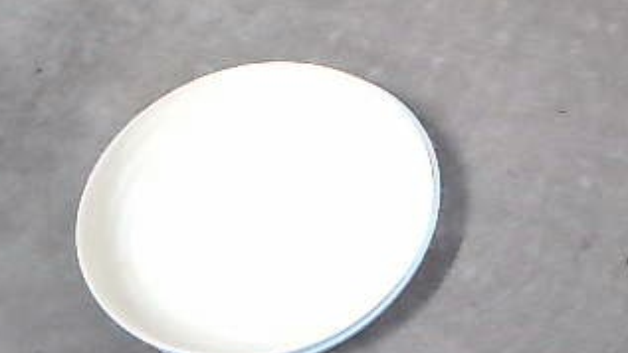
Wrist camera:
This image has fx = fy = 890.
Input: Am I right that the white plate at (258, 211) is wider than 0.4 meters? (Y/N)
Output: N
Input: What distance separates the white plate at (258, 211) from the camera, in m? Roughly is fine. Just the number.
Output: 0.52
